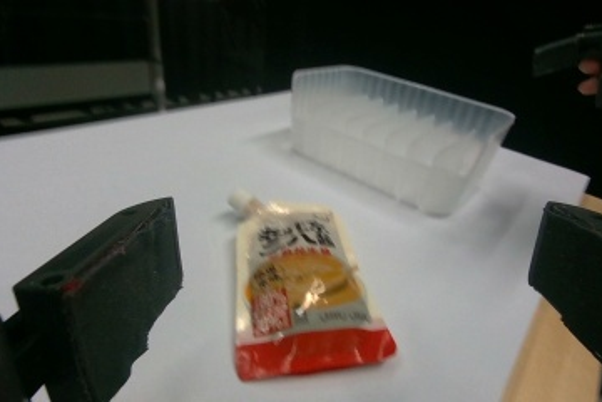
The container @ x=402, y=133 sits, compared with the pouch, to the right in the photo.
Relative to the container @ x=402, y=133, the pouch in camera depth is closer.
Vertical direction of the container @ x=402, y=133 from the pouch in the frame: up
